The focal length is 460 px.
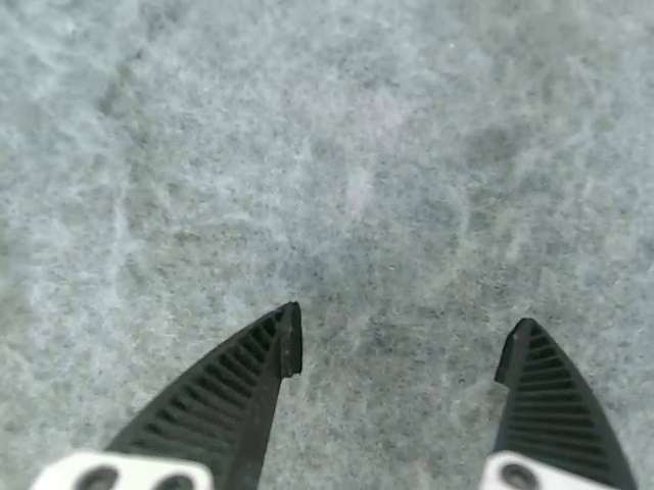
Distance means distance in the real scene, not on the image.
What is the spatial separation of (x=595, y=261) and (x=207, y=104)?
132mm

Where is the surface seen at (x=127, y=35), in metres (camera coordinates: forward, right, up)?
(0.137, -0.058, 0.061)

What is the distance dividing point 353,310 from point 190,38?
9.6 cm

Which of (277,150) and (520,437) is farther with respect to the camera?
(277,150)

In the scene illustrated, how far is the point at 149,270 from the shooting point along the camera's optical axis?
0.140 meters

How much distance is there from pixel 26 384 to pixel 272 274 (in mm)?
79

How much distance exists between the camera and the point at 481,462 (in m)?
0.148

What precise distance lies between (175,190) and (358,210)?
2.20 inches

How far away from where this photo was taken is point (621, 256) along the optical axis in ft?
0.497

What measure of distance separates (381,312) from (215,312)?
0.169ft

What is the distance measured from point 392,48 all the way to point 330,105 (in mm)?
26

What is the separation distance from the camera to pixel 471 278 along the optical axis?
14.7 centimetres

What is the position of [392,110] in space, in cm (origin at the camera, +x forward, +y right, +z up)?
(14.4, 2.2, 4.1)

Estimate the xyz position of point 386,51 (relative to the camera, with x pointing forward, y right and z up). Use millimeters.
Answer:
(143, 20, 59)

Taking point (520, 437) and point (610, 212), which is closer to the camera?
point (520, 437)

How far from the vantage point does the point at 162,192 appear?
139 millimetres

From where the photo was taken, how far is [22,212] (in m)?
0.136

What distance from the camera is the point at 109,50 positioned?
13.7cm

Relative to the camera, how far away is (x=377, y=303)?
0.145 metres

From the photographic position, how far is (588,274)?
0.151m
